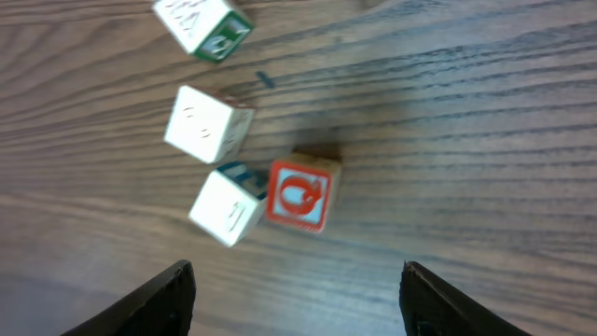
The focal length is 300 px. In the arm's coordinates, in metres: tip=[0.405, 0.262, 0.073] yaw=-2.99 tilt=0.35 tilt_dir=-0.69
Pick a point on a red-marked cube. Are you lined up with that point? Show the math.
Red-marked cube: pixel (303, 174)
Going straight down, the gripper lands at: (321, 223)
Offset right in the picture ≈ -0.009 m
Offset up in the picture ≈ 0.024 m
Picture right, in the arm's axes = (cos(yaw), sin(yaw)) = (cos(-2.99), sin(-2.99)) = (-0.989, -0.151)
Picture up, in the arm's axes = (-sin(yaw), cos(yaw)) = (0.151, -0.989)
Move = offset right × picture right + offset up × picture up = -0.009 × (-0.989, -0.151) + 0.024 × (0.151, -0.989) = (0.013, -0.022) m
New position = tip + move = (0.405, 0.262) + (0.013, -0.022) = (0.418, 0.240) m
Length of the move = √(0.013² + (-0.022)²) = 0.026 m
Lined up (within 0.02 m)? 0.026 ≥ 0.02, so no
